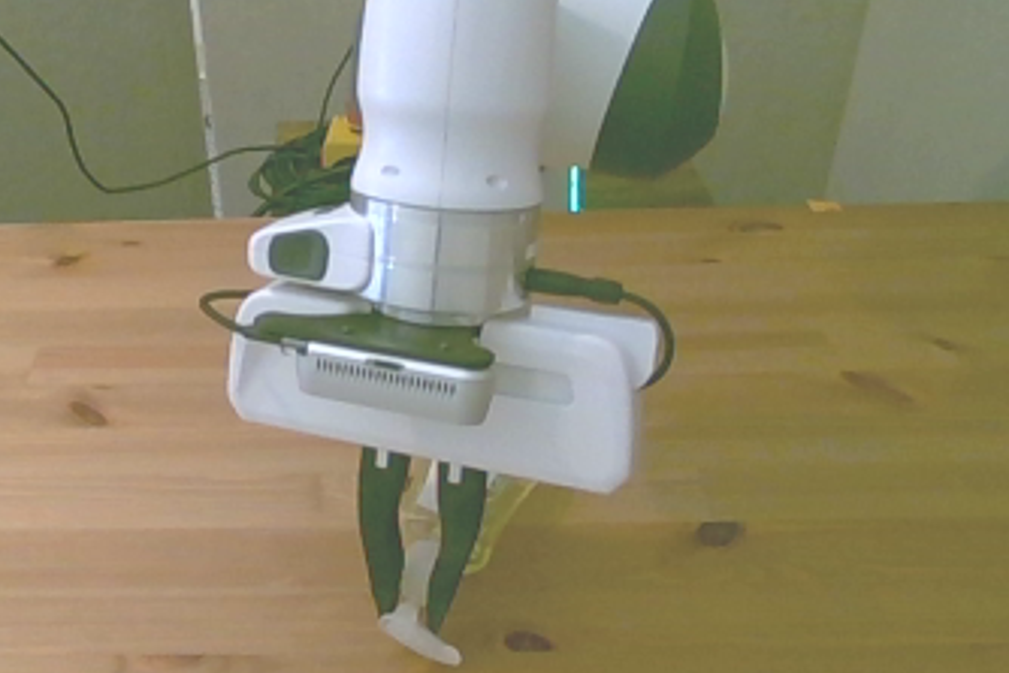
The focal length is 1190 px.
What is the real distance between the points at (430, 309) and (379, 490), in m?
0.112
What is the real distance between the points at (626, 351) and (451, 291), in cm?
8.1
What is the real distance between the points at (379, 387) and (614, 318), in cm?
11.3
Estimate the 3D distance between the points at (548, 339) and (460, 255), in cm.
5.7
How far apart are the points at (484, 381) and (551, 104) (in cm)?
12.8
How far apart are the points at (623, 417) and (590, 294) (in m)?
0.056
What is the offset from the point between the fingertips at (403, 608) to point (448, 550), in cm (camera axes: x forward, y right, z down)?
-2.7, 2.0, -3.5
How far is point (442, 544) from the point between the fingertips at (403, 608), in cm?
5.1
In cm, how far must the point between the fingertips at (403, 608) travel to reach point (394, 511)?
5.8
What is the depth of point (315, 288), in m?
0.549
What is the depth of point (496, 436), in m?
0.541
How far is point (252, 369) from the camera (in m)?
0.581
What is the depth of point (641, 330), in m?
0.520
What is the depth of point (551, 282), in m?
0.528
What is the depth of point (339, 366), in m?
0.564
